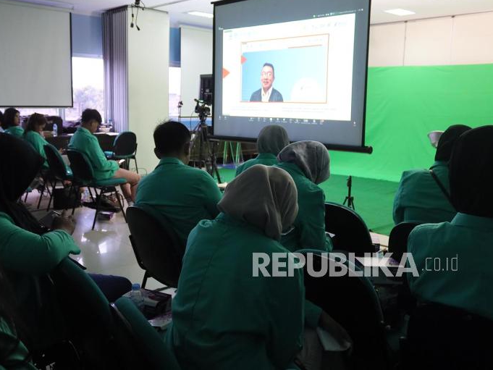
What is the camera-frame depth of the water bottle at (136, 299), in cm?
166.8
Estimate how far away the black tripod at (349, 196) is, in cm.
436.7
